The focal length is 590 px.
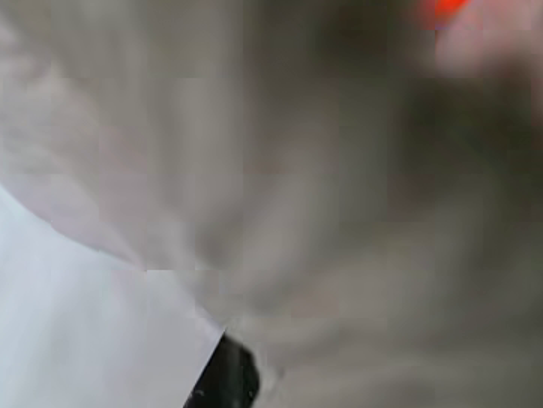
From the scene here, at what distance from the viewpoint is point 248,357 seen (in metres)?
0.073

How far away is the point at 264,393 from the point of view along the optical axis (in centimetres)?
7.4

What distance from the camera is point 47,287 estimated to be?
207 mm

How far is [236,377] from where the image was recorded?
7.1 centimetres

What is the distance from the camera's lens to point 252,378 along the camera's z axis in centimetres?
7.2

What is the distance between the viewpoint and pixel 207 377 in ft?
0.237

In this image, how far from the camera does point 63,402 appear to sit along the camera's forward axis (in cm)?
19.4
